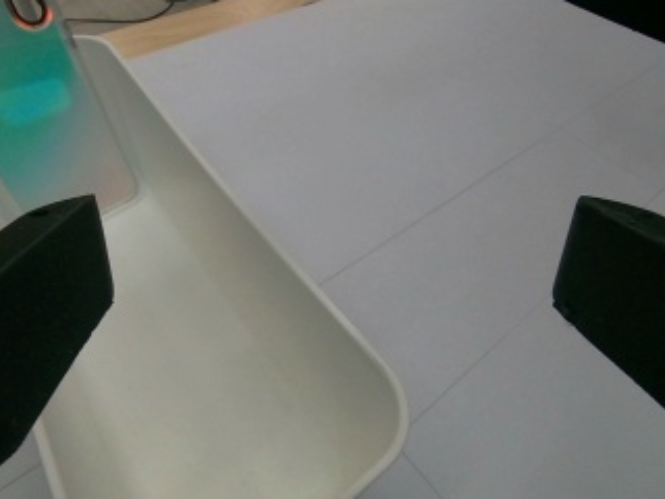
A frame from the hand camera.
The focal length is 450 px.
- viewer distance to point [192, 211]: 0.243 metres
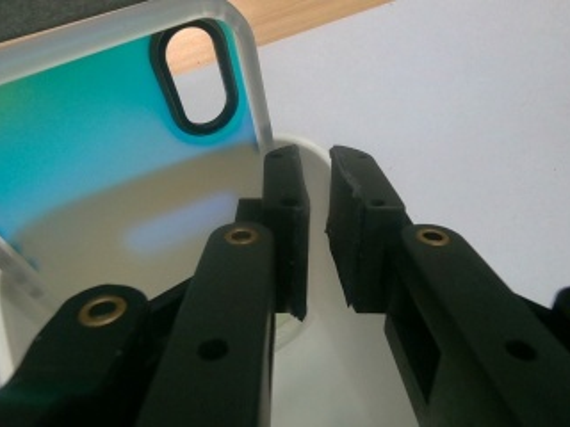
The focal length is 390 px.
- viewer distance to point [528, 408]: 0.044 metres
